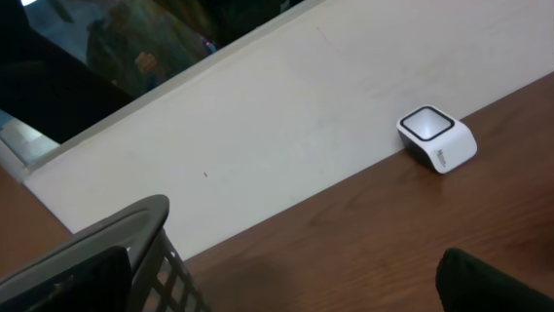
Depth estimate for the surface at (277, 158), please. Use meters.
The surface at (277, 158) sits about 0.701 m away.

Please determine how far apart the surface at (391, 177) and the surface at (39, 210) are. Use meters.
0.761 m

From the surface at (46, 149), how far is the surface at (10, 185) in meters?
Looks like 0.098 m.

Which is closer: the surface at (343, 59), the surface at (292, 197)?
The surface at (343, 59) is nearer.

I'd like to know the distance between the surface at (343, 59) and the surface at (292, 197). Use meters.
That's roughly 0.322 m.

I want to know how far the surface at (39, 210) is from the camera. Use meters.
I'd estimate 0.697 m.

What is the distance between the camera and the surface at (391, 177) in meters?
The surface at (391, 177) sits about 0.637 m away.

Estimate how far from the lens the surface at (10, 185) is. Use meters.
Maybe 0.664 m.

